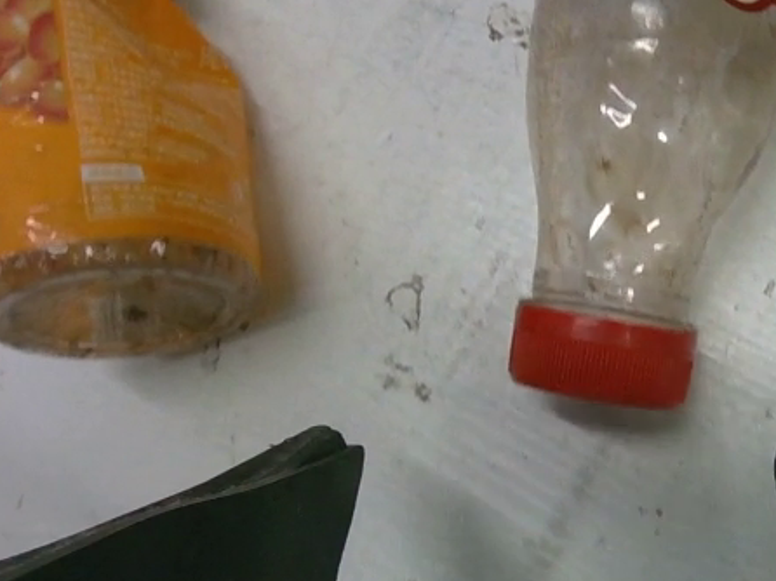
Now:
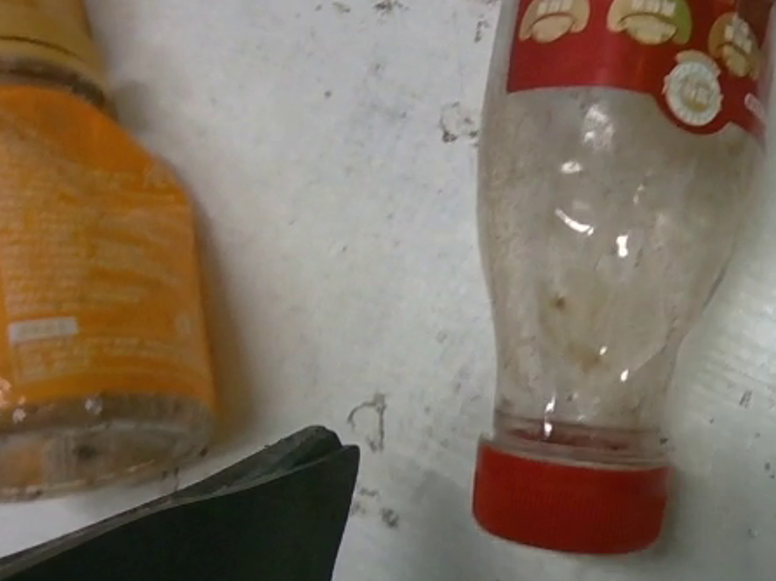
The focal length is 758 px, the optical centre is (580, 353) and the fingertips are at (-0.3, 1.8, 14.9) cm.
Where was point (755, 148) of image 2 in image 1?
out of view
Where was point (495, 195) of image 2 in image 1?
[547, 65]
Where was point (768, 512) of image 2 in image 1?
out of view
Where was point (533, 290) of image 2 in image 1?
[580, 154]
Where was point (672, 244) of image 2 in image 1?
[713, 114]
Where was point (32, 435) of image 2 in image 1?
[98, 275]
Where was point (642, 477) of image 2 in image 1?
[673, 337]
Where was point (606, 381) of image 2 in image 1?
[644, 245]
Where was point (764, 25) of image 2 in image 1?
out of view
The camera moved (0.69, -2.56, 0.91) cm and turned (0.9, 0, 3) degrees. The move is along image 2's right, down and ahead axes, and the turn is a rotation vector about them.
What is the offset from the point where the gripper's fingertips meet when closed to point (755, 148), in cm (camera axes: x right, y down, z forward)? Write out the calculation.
Match in image 1: out of view, so can't triangulate
Depth ≈ 14.9 cm
Right of the camera = (x - centre x) * depth / focal length = (755 - 580) * 14.9 / 758 = 3.4 cm
Down from the camera = (y - centre y) * depth / focal length = (148 - 353) * 14.9 / 758 = -4.0 cm
Offset = (right, down, depth) - fingertips = (3.4, -4.0, 14.9) - (-0.3, 1.8, 14.9) = (3.7, -5.8, 0.0) cm
Between the fingers? no
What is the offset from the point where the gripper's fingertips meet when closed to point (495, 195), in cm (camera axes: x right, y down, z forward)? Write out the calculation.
Match in image 1: (547, 65)
Lens distortion: small
Corrected for the turn = (547, 65) rotated by (-0.9, 0, -3) degrees = (533, 81)
Disparity in y = 81 - 195 = -114 px
Pixels from centre = 81 - 353 = -272 px
Depth = (focal length * move down - pixels from centre * move ahead) / disparity = (758 * (-2.56) - (-272) * 0.91) / (-114) = (-1940.48 - (-247.52)) / (-114) = -1692.96 / (-114) = 14.9 cm
Right of the camera = (x - centre x) * depth / focal length = (495 - 580) * 14.9 / 758 = -1.7 cm
Down from the camera = (y - centre y) * depth / focal length = (195 - 353) * 14.9 / 758 = -3.1 cm
Offset = (right, down, depth) - fingertips = (-1.7, -3.1, 14.9) - (-0.3, 1.8, 14.9) = (-1.4, -4.9, 0.0) cm
Between the fingers? no
